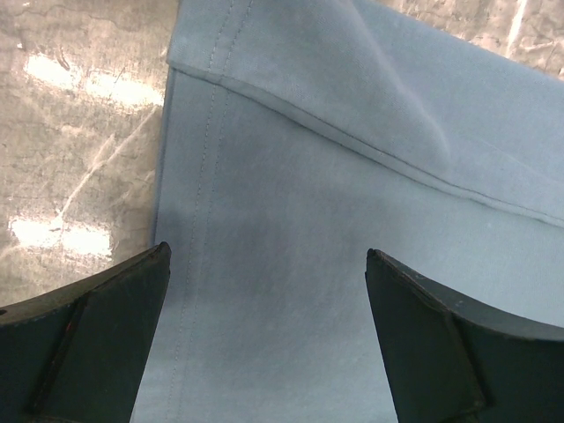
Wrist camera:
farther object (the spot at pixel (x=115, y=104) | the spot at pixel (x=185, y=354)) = spot at pixel (x=185, y=354)
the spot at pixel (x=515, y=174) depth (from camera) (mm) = 211
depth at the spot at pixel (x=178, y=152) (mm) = 156
